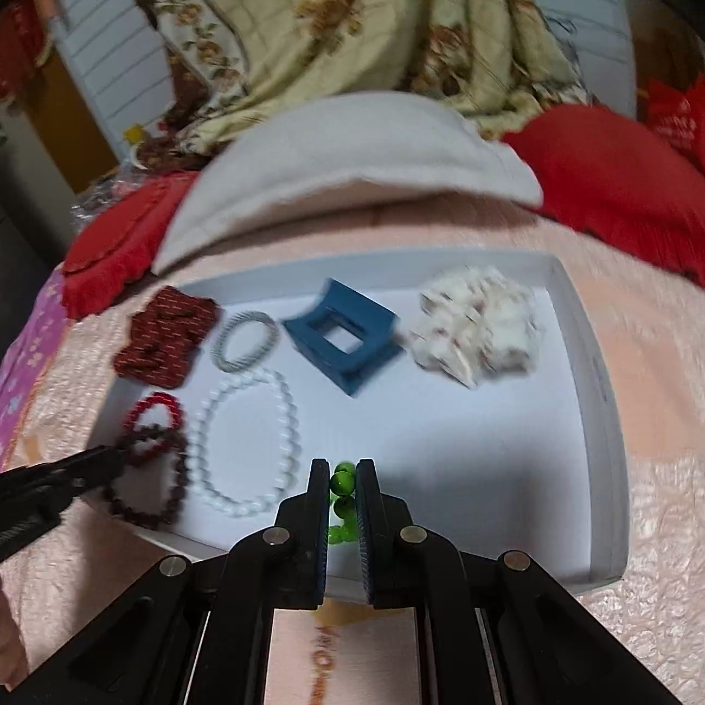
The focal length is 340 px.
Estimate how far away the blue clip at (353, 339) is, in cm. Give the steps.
Real span ≈ 5.9 cm
Edges: (318, 302), (379, 367)
Apparent span = √((379 − 318)² + (367 − 302)²) = 89 px
Distance from the camera = focal length × real span / apparent span = 340 × 5.9 / 89 = 22.5 cm
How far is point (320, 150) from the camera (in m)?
0.252
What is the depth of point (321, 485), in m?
0.099
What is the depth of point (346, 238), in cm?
30.0
